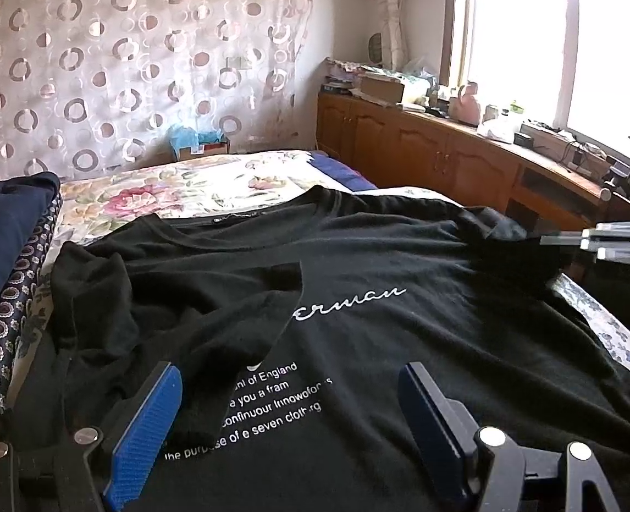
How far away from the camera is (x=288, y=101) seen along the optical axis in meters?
2.13

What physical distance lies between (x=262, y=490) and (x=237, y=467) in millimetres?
18

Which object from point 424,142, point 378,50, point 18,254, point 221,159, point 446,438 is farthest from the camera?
point 378,50

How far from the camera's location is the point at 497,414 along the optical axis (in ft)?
0.58

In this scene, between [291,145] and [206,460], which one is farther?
[291,145]

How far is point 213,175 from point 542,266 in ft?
3.87

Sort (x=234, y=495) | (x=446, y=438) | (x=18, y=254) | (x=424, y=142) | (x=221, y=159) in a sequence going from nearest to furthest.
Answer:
1. (x=446, y=438)
2. (x=234, y=495)
3. (x=18, y=254)
4. (x=221, y=159)
5. (x=424, y=142)

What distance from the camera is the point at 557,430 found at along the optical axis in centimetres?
16.0

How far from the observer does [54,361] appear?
164 mm

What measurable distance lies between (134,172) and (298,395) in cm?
134.6

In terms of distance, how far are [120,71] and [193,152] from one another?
2.209 ft

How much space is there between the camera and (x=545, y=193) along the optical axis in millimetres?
1165

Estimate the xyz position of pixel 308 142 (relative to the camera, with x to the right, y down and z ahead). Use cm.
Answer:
(-4.0, -80.8, 235.1)

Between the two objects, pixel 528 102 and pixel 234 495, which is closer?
pixel 234 495

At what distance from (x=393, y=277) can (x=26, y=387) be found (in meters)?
0.29

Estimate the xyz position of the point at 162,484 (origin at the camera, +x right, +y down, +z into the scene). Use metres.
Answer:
(-0.073, 0.111, 0.127)

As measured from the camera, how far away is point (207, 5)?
5.035 feet

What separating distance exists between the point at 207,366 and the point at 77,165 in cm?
201.9

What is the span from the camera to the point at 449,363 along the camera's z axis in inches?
8.51

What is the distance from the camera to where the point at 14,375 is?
5.99 inches

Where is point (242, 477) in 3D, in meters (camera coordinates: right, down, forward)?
(-0.034, 0.108, 0.139)

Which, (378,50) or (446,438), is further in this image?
(378,50)

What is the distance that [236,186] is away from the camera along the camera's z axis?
115.9 cm
